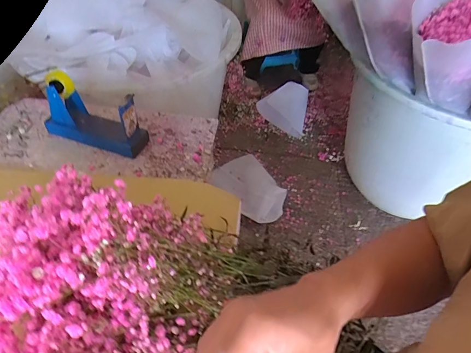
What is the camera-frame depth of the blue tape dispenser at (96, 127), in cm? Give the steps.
Edges: (47, 101), (148, 132)
True size across the view ~ 20.5 cm
Apparent size = sqrt((148 - 47)**2 + (132 - 101)**2) = 106 px
Focal length ~ 350 px
Depth = focal length * true size / apparent size = 350 * 20.5 / 106 = 67.7 cm
